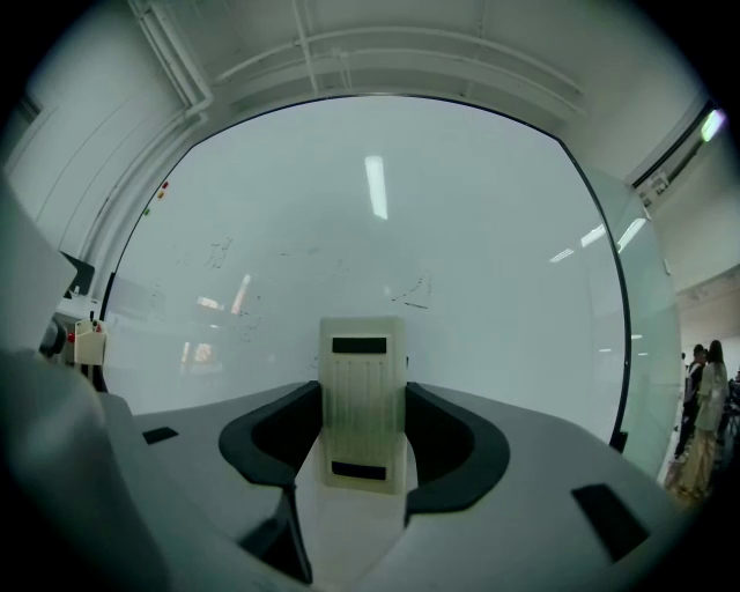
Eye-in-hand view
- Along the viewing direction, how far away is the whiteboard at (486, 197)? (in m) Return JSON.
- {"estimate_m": 0.153}
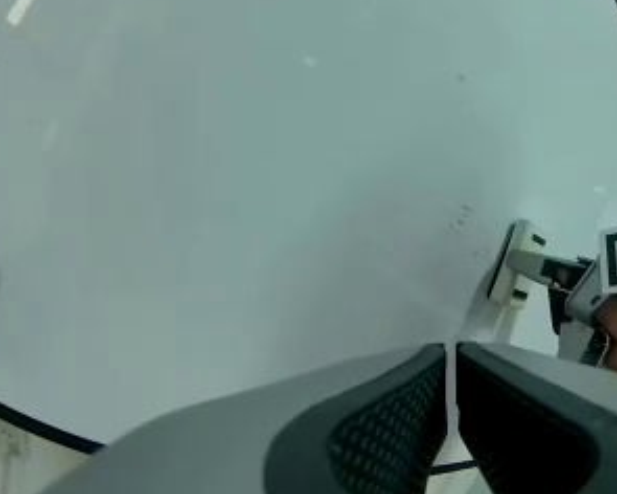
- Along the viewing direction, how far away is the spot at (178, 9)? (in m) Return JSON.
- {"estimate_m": 0.206}
